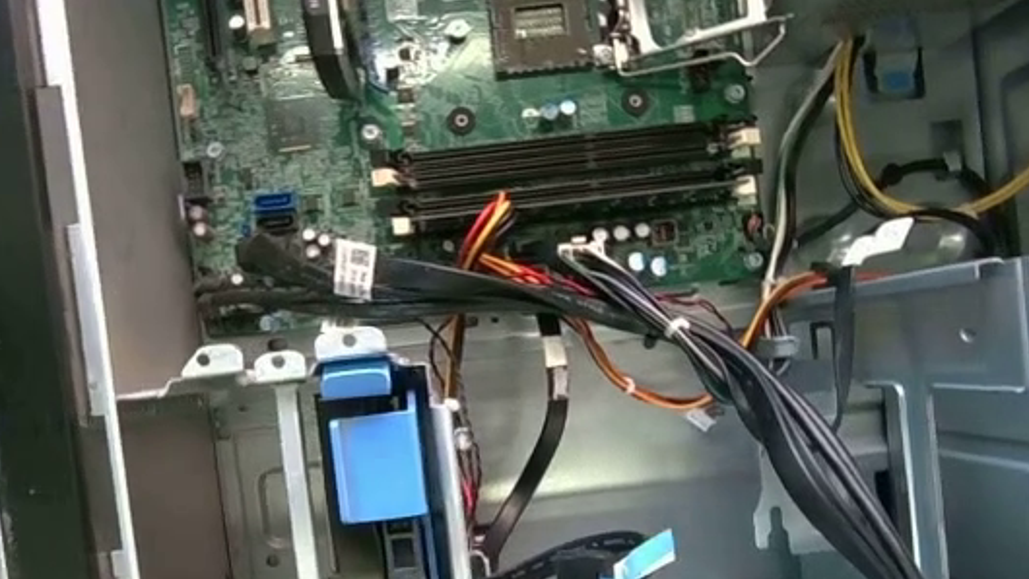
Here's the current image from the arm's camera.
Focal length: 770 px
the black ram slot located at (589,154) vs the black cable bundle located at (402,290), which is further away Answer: The black ram slot.
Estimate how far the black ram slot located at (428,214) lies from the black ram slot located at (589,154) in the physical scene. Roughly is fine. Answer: 73 mm.
